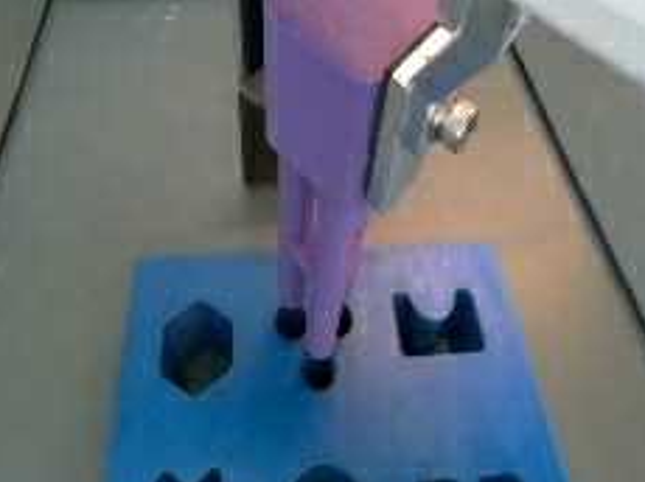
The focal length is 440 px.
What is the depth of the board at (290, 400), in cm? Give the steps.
Actual size ≈ 22.8 cm
Edges: (116, 400), (539, 400)
Size in the image = 539 - 116 = 423 px
Depth = focal length × actual size / size in the image = 440 × 22.8 / 423 = 23.7 cm
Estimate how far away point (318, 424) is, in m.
0.228
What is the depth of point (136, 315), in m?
0.254
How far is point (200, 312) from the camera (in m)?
0.265
